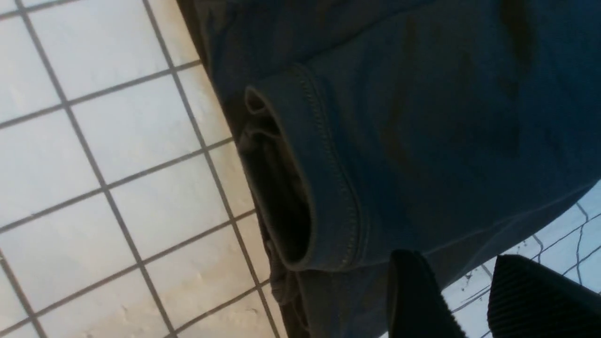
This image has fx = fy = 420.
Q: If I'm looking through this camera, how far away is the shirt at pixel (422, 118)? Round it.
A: 20 cm
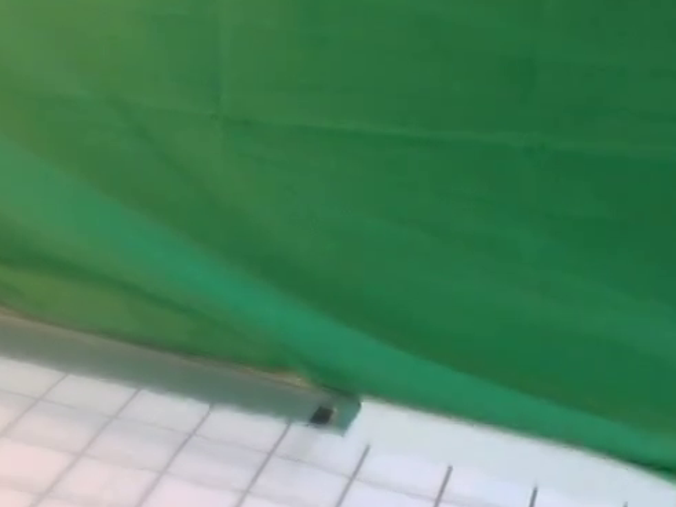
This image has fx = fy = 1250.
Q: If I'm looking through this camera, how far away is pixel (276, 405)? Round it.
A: 77 cm
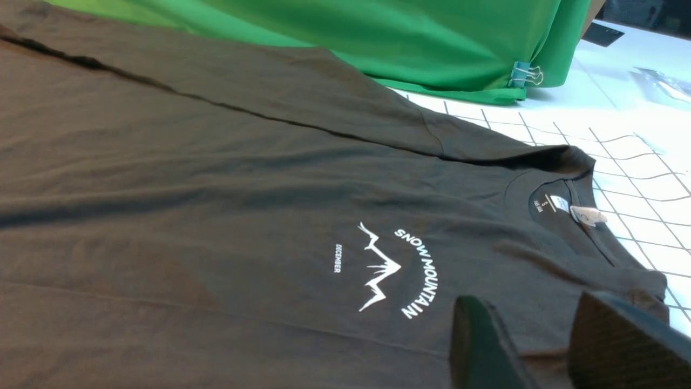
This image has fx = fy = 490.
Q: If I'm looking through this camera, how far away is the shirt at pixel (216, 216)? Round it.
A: 36 cm
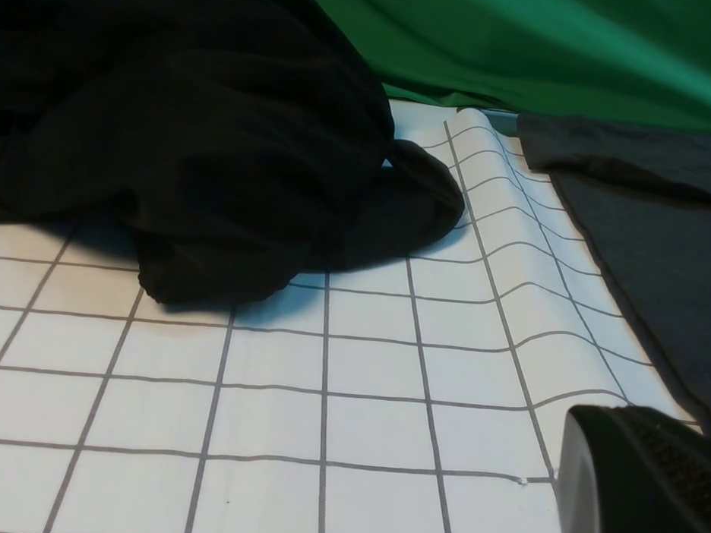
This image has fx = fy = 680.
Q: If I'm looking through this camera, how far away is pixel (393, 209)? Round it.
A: 42 cm
